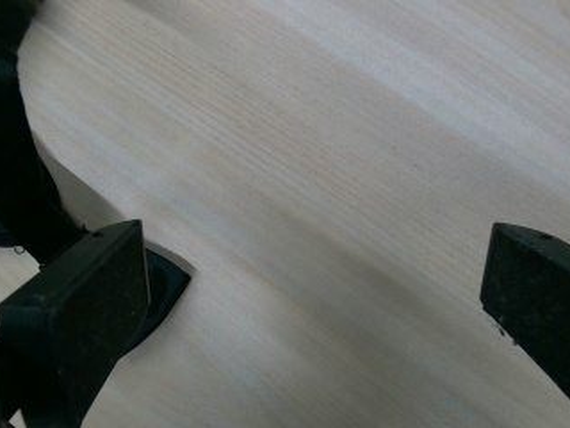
what's the real distance the spot at pixel (195,111) to the spot at pixel (383,159)
Give it in cm. Leave out the unit.
=> 7
Distance of the spot at pixel (319,191) from the lens (cm)? Leave out the unit.
=> 14
Compare the depth of the spot at pixel (544,277) and the spot at pixel (383,159); which is closer to the camera?
=> spot at pixel (544,277)
depth from camera for the spot at pixel (195,111)
Give it in cm. Leave out the unit.
=> 15
If I'm looking through this camera, how far away is the spot at pixel (396,229) (cm)? Leave out the unit.
=> 14
Compute the depth of the spot at pixel (114,209) in camera coordinates. Give it in cm. Leave out the unit.
=> 15
